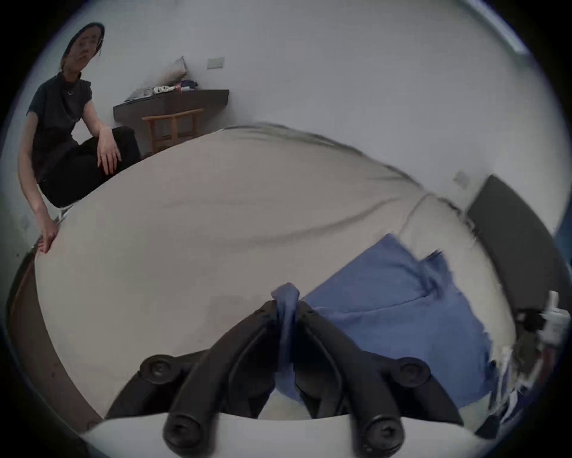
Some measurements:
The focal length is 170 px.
The point at [200, 212] and the point at [220, 309]: which is further from the camera?
A: the point at [220, 309]
B: the point at [200, 212]
B
What depth does the camera see the point at [222, 104] at?
A: 40.8 in
B: 80.7 in
A
How far away from the viewer does the point at [174, 205] sit?
A: 24.7 in
B: 14.1 in
B
Which sits in front relative to the camera, the point at [227, 315] or the point at [421, 271]?
A: the point at [227, 315]
B: the point at [421, 271]
A
How much is the distance from the point at [421, 271] to the point at [227, 315]?
A: 8.5 in
B: 16.6 in
B
Camera-to-point at [217, 166] range?
A: 37.0 in
B: 21.6 in
B
How much is the distance from the point at [220, 309] to the point at [174, 205]?
A: 11.4 in
B: 6.5 in
A
Tell me the distance between the point at [222, 104] and the point at [200, 212].
A: 17.6 in
B: 28.9 in
C: 47.6 in
C
